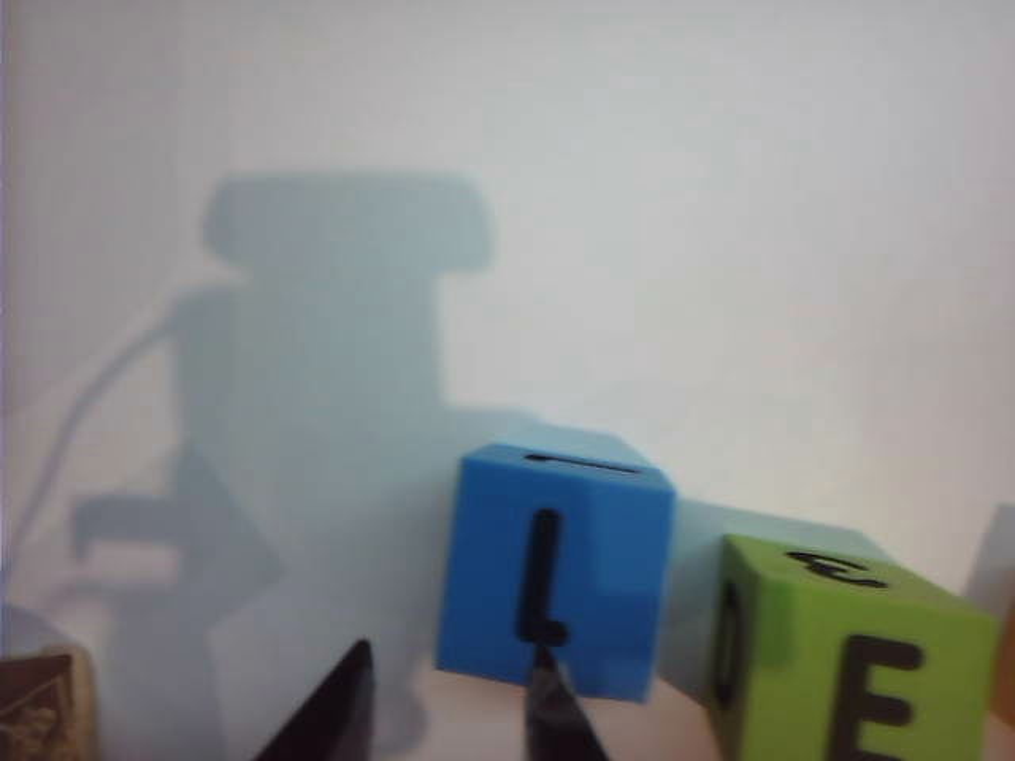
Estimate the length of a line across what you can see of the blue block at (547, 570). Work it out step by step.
Actual span ≈ 4.9 cm
Edges: (450, 558), (663, 585)
Apparent span = √((663 - 450)² + (585 - 558)²) = 215 px
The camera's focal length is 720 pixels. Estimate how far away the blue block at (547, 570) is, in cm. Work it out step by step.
Depth = focal length × actual span / apparent span = 720 × 4.9 / 215 = 16.4 cm
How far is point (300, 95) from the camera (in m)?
0.227
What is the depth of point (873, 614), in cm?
15.8
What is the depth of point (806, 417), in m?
0.207
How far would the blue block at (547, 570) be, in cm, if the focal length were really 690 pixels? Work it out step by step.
Depth = focal length × actual span / apparent span = 690 × 4.9 / 215 = 15.7 cm
